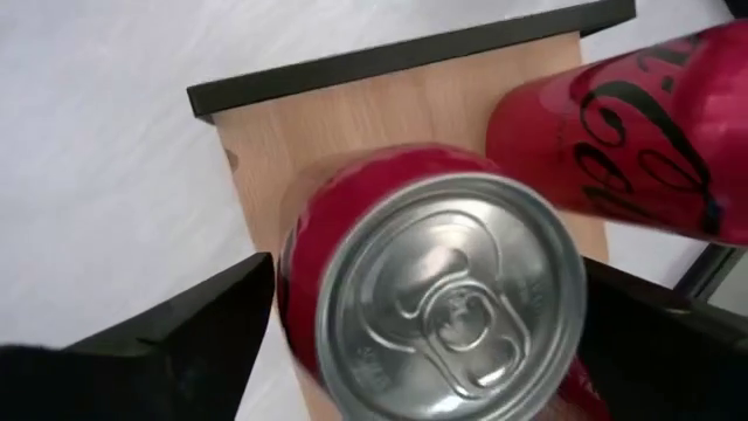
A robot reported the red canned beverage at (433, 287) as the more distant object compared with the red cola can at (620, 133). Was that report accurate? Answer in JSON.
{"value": "no"}
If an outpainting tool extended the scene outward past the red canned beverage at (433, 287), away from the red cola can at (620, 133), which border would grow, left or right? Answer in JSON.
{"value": "left"}
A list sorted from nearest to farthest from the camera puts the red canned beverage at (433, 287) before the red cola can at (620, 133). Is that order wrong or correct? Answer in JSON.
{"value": "correct"}
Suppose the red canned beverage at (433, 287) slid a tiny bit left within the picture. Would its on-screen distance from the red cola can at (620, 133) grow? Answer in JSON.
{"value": "yes"}
